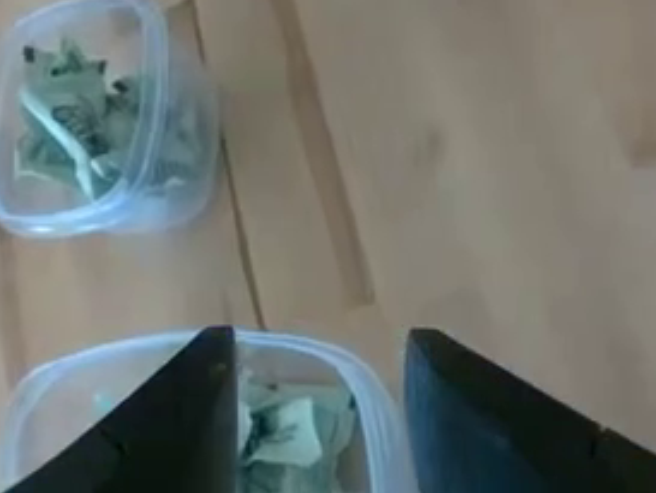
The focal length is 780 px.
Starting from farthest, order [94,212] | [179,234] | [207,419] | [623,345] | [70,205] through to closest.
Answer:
[179,234] > [70,205] > [94,212] > [623,345] > [207,419]

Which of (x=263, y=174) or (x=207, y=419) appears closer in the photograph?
(x=207, y=419)

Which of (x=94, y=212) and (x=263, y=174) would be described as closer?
(x=94, y=212)

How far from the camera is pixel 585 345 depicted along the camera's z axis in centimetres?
23.4

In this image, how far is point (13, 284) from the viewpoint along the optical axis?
1.125 feet

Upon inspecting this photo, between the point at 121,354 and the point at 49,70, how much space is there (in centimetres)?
11.5

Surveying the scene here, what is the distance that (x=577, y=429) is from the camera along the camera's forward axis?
78mm

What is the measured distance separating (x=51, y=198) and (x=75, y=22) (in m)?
0.068

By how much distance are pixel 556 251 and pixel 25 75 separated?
204mm

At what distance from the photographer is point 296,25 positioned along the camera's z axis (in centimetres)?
30.0

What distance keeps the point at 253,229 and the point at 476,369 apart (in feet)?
0.672

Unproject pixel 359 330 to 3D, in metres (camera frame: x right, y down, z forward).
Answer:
(0.010, 0.028, 0.265)

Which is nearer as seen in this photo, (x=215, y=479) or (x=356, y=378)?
(x=215, y=479)

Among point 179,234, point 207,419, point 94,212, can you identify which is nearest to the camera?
point 207,419

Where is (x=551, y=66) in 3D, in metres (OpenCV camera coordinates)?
(0.070, -0.057, 0.253)

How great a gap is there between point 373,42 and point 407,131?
38 millimetres

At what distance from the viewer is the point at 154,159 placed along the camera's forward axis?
0.839 ft

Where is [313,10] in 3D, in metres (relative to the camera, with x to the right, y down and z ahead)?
(-0.006, -0.091, 0.298)

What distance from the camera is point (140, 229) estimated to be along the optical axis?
31.3cm

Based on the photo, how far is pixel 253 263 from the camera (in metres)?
0.289

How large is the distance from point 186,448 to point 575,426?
38 mm

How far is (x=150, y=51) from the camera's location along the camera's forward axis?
0.260m

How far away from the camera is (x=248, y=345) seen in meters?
0.283
